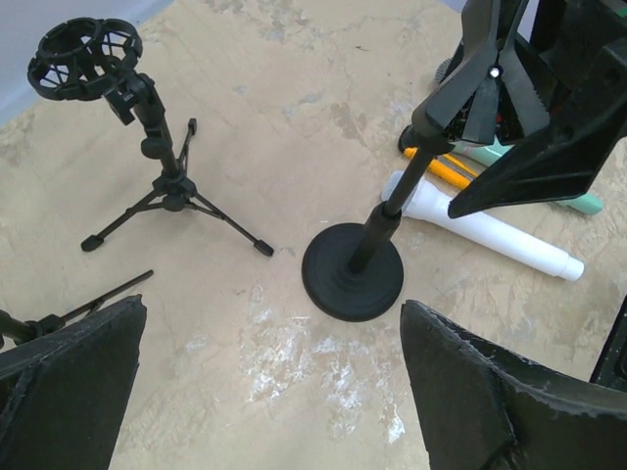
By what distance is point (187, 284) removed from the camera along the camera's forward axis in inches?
17.21

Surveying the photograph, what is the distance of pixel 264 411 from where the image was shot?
1.303 ft

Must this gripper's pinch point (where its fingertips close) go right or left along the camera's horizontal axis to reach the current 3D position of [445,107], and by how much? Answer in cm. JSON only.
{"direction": "right", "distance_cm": 7.0}

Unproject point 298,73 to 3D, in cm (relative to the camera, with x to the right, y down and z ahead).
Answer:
(-2.1, -21.8, 56.9)

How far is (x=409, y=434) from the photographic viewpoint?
40.5 cm

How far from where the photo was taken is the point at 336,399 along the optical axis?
410 mm

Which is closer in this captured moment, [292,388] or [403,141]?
[292,388]

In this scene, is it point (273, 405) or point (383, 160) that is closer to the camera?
point (273, 405)

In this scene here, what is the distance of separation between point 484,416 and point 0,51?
609 millimetres

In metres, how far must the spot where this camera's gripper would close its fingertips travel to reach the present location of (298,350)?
0.291

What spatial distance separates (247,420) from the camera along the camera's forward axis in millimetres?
393

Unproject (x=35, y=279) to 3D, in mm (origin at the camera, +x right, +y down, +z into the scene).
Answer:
(-288, 46, 420)

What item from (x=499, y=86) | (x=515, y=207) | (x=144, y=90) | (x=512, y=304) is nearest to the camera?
(x=499, y=86)

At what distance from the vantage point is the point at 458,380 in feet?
0.325

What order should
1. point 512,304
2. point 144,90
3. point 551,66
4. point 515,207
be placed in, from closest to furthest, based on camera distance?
point 551,66 → point 144,90 → point 512,304 → point 515,207

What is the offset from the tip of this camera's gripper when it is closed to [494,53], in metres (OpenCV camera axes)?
(0.087, -0.099, 0.025)

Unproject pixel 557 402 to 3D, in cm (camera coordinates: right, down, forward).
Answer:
(3.7, 2.6, 6.5)

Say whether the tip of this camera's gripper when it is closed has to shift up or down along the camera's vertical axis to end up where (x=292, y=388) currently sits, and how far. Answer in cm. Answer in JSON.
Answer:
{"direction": "down", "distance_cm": 12.4}

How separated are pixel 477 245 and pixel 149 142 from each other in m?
0.372

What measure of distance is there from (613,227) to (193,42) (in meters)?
0.594

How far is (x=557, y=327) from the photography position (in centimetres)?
46.8

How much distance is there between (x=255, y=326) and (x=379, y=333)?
12.9cm

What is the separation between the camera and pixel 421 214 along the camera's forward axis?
47.5cm

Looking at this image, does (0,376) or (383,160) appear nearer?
(0,376)

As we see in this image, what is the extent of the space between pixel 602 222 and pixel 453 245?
0.200m

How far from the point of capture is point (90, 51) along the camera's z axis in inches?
12.53

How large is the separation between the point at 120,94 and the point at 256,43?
343 millimetres
